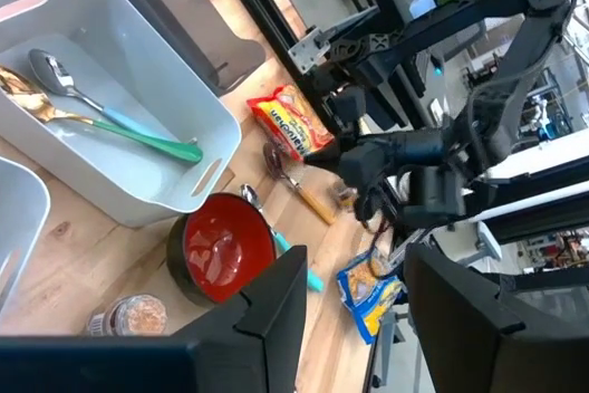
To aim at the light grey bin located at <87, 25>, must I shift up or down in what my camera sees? Up
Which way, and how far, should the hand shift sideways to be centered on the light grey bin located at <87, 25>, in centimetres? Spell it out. Left by twenty-three centimetres
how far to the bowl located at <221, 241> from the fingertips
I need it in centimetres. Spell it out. Thirty centimetres
